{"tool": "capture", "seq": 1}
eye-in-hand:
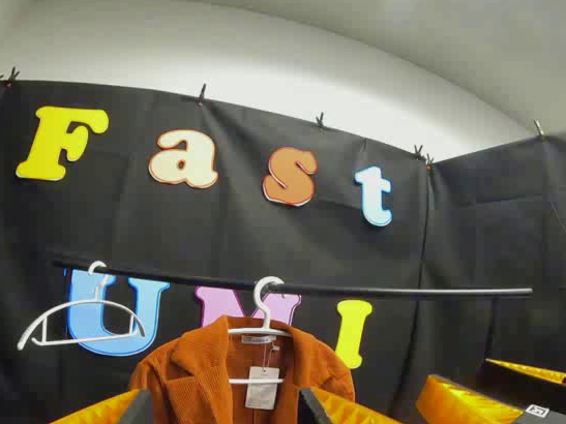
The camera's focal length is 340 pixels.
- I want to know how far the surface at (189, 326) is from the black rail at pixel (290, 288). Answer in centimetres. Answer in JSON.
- {"value_cm": 59.8}
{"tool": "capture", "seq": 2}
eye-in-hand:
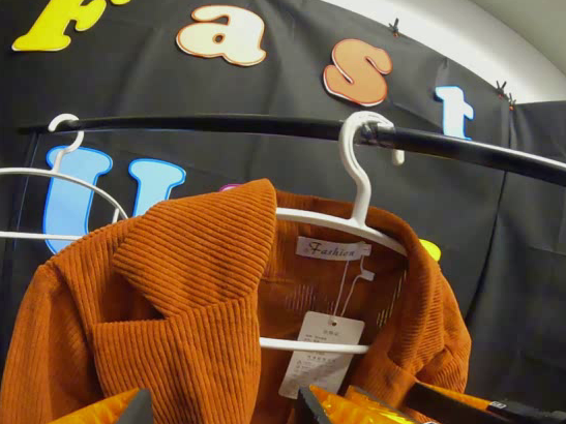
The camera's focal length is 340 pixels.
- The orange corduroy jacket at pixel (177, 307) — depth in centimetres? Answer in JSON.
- {"value_cm": 16.2}
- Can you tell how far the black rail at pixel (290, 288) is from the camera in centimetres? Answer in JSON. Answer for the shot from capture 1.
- {"value_cm": 50.2}
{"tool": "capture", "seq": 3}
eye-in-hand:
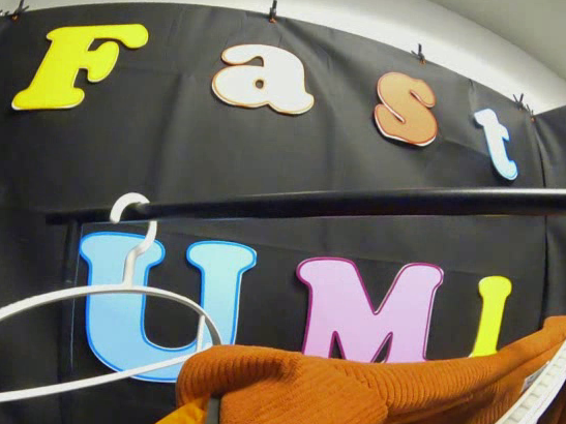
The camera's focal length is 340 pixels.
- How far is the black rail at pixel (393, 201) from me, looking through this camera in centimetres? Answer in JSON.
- {"value_cm": 19.5}
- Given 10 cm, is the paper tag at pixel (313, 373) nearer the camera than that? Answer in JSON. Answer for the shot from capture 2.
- {"value": false}
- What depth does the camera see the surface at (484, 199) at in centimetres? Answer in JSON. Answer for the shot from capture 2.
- {"value_cm": 95.2}
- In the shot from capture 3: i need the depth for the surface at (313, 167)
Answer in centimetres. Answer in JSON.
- {"value_cm": 70.0}
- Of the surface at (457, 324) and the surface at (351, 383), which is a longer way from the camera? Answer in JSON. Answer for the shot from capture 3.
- {"value": "surface at (457, 324)"}
